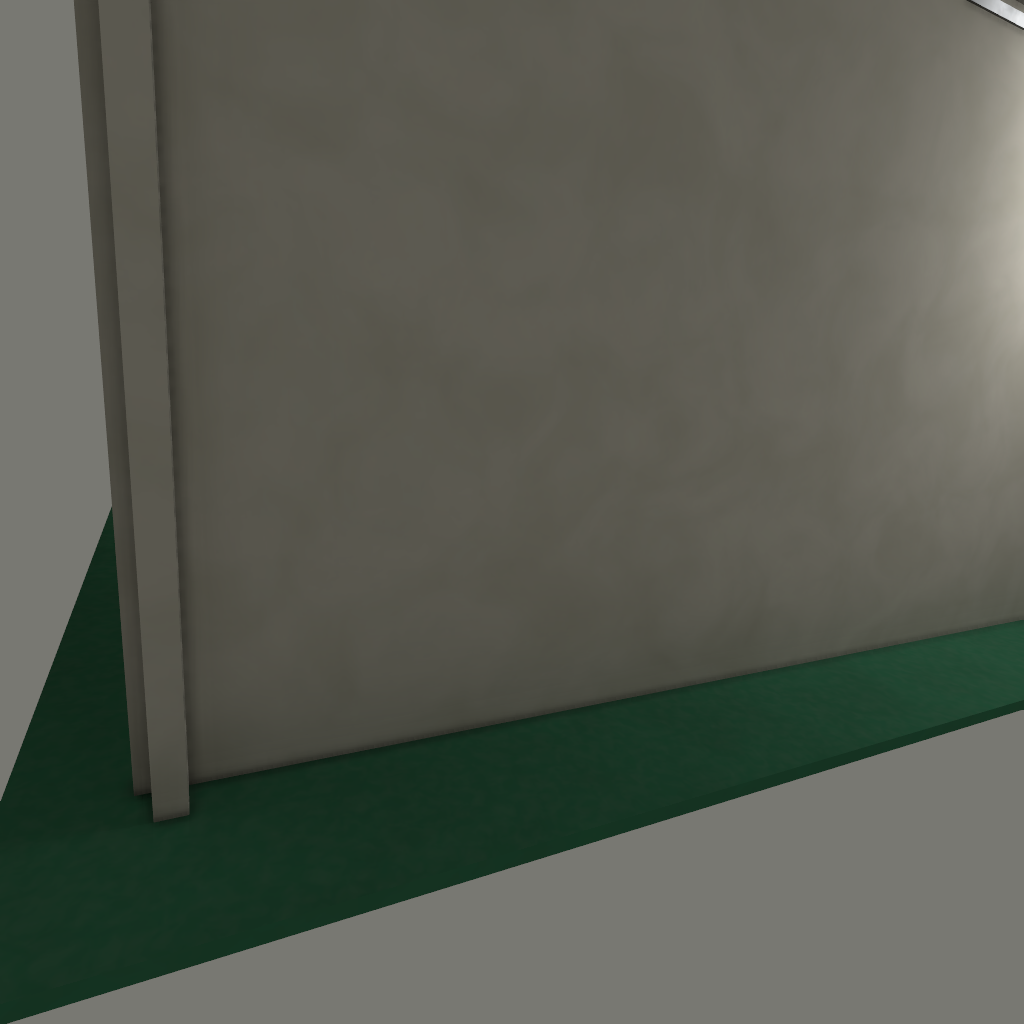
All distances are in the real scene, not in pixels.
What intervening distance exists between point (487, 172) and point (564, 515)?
0.99 metres

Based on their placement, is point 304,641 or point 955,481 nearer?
point 304,641

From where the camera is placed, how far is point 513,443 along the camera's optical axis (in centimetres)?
190.6

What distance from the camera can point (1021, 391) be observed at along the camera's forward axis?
296.1 centimetres

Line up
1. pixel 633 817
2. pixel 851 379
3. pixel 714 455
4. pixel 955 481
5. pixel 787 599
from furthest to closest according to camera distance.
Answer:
pixel 955 481, pixel 787 599, pixel 851 379, pixel 714 455, pixel 633 817

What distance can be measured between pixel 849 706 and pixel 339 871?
1.96 meters

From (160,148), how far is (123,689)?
1680 mm

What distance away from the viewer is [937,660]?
2.96 metres

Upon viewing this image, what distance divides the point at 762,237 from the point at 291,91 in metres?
1.46

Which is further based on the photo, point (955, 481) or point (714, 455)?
point (955, 481)

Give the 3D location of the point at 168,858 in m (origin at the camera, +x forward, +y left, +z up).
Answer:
(1.525, 0.809, -0.816)

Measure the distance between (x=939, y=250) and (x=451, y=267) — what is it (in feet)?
6.51

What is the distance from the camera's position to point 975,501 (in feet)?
9.99

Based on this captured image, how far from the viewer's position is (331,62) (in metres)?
1.45

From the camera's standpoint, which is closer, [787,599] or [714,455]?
[714,455]

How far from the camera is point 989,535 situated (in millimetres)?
3182

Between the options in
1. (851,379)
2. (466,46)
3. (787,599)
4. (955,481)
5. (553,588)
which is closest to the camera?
(466,46)

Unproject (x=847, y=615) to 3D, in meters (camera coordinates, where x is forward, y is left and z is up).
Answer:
(2.856, -1.480, -0.457)

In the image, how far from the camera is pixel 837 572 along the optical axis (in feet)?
8.99

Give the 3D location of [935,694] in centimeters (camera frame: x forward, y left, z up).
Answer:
(264.4, -173.0, -74.6)

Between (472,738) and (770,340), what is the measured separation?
167.0cm

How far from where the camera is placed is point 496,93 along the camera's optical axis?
1.62 meters

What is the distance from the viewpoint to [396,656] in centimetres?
193.3
